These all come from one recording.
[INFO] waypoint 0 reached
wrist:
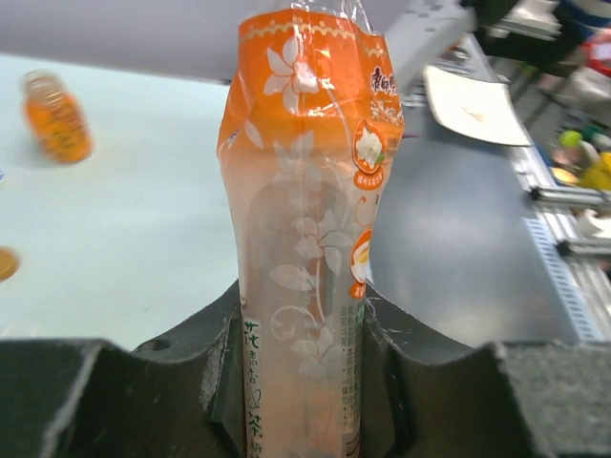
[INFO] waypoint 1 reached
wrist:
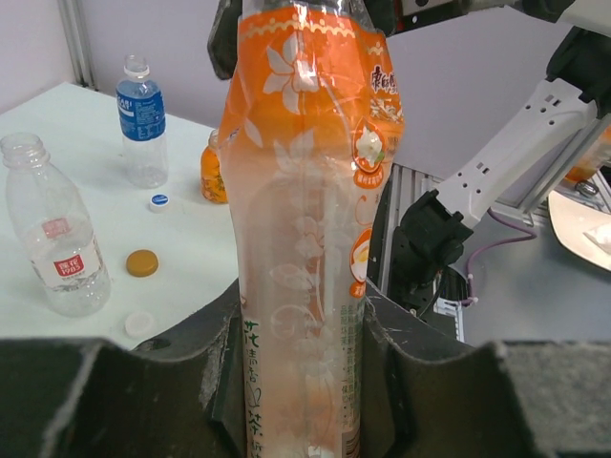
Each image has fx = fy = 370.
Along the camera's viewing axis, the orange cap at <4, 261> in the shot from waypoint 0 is 42cm out.
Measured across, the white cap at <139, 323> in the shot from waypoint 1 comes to 3cm.
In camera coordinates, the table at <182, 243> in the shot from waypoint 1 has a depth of 55cm.
